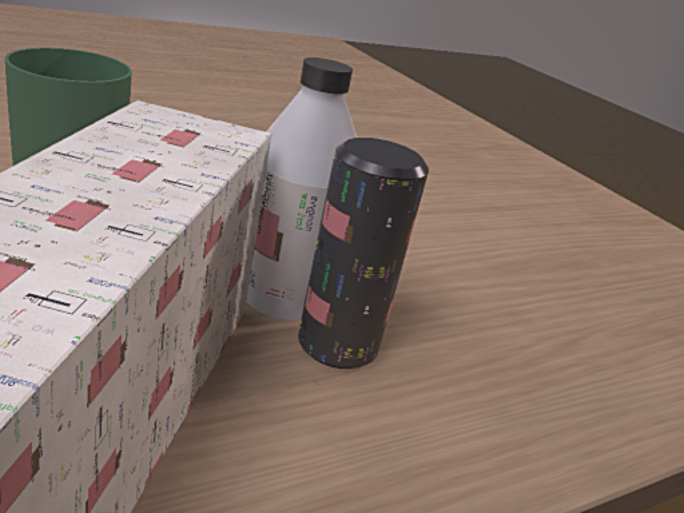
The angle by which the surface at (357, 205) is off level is 90 deg.
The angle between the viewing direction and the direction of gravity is 62 deg.
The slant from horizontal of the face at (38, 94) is 89 deg.
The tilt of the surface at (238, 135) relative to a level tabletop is 0 deg.
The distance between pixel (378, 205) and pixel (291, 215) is 3.0 inches.
